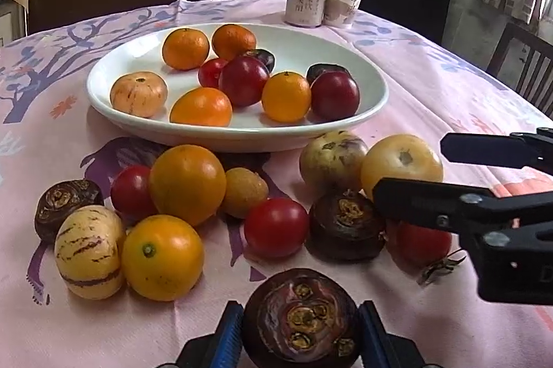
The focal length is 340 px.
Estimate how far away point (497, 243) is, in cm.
8.3
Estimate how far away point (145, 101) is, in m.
0.201
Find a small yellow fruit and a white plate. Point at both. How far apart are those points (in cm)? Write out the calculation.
Small yellow fruit: at (244, 188), depth ≈ 16.7 cm
White plate: at (250, 131), depth ≈ 17.4 cm
Offset across the image ≈ 3.2 cm
Depth offset = 17.4 - 16.7 = 0.7 cm
Straight-line distance = √(offset across the image² + depth offset²) = √(3.2² + 0.7²) = 3.3 cm
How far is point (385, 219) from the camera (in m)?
0.168
